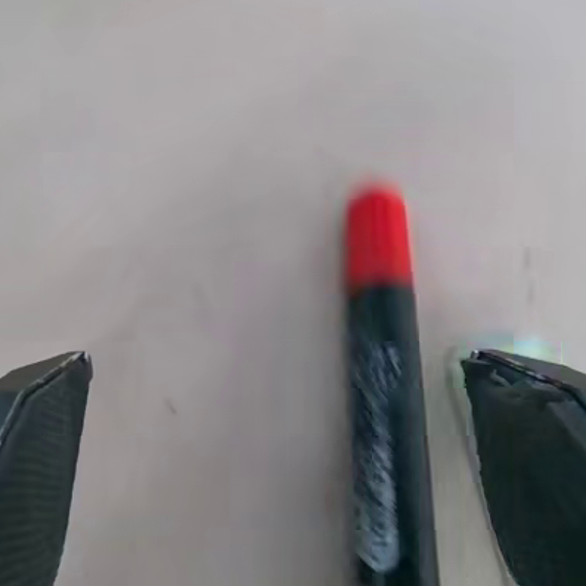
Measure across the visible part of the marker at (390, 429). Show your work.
True span ~ 1.5 cm
Opposite edges: (352, 433), (424, 427)
Apparent span = sqrt((424 - 352)**2 + (433 - 427)**2) = 72 px
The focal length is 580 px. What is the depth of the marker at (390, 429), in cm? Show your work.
Distance = focal length * true span / apparent span = 580 * 1.5 / 72 = 12.1 cm
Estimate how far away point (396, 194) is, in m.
0.156
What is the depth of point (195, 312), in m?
0.138
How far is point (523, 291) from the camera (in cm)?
14.7
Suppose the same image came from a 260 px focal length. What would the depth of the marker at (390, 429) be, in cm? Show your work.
Distance = focal length * true span / apparent span = 260 * 1.5 / 72 = 5.4 cm
